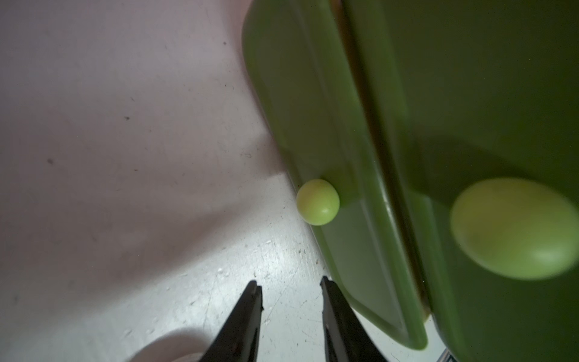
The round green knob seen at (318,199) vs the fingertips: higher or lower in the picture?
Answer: Higher
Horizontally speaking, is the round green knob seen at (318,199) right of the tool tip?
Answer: Yes
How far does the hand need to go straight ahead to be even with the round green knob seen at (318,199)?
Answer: About 0.029 m
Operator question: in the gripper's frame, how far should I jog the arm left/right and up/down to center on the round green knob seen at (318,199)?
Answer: 0.015 m to the right, then 0.030 m up
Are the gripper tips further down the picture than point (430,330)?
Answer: No
